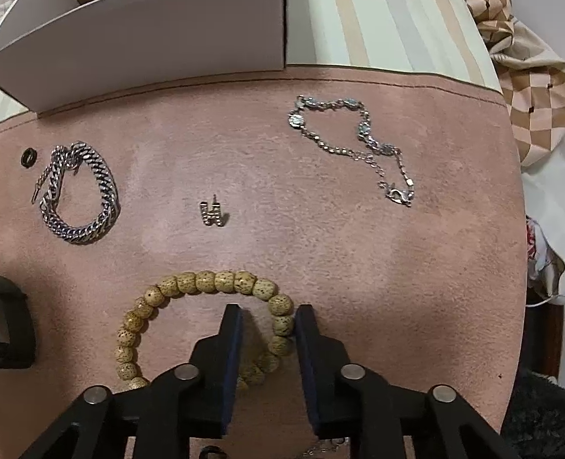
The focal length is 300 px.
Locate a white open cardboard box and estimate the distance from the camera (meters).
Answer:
(153, 32), 0.117 meters

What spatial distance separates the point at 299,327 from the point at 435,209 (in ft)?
0.290

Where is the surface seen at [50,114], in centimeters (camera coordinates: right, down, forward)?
(-15.8, -8.1, 15.1)

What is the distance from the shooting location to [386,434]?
0.177 feet

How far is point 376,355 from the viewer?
0.124m

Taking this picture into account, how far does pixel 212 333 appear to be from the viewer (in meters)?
0.126

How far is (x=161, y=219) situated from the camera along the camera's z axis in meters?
0.136

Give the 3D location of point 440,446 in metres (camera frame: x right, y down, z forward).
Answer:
(0.038, 0.050, 0.050)

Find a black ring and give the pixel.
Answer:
(28, 158)

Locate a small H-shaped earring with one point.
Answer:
(214, 214)

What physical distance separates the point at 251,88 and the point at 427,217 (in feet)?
0.367

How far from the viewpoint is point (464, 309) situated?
0.127m

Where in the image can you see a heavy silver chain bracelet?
(82,198)

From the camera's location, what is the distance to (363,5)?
0.538 ft

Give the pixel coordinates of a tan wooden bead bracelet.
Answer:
(197, 284)

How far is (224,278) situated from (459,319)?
0.377ft

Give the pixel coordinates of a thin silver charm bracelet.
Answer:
(356,144)

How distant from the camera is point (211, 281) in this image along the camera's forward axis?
0.128 metres

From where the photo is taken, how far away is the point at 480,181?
0.457 ft

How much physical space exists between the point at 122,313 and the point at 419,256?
144 millimetres
